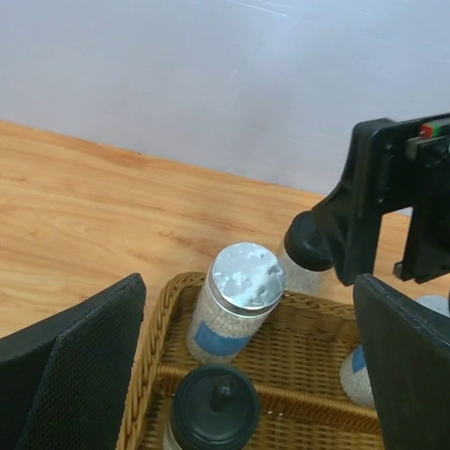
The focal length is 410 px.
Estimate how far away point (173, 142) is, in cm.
55.8
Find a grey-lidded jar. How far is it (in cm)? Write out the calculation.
Pixel: (247, 277)
Edges: (201, 291), (266, 317)
Span in pixels = √((266 - 201)² + (317 - 291)²) = 70 px
True span ≈ 5.4 cm
Distance from the camera = focal length × true span / span in pixels = 410 × 5.4 / 70 = 31.6 cm
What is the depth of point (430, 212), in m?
0.21
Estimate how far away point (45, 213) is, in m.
0.48
